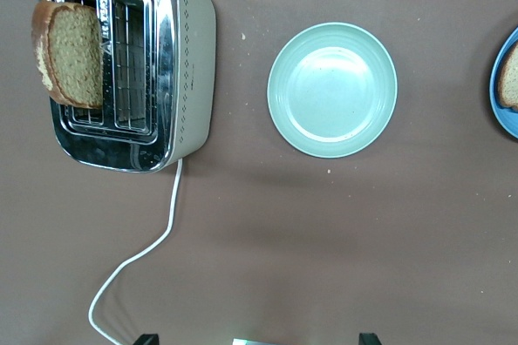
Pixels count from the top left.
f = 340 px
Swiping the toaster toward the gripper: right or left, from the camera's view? Right
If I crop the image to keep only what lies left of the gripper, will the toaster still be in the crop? Yes
